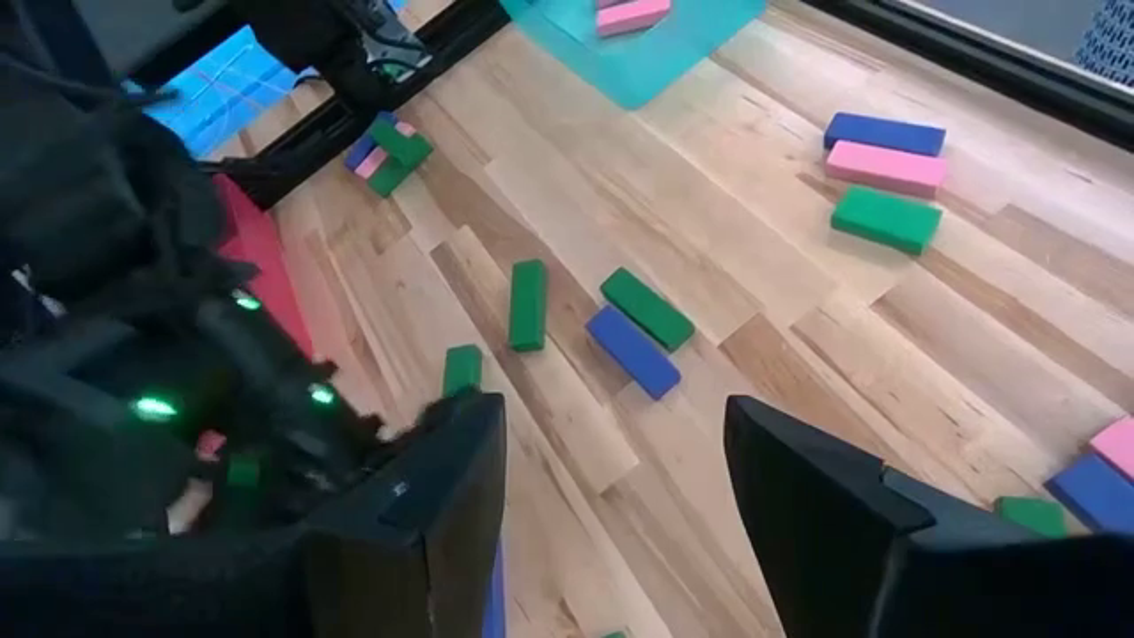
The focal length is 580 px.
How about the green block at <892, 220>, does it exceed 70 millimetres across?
no
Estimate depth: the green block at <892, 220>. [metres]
0.378 metres
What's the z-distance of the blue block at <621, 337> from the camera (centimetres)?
40.7 centimetres
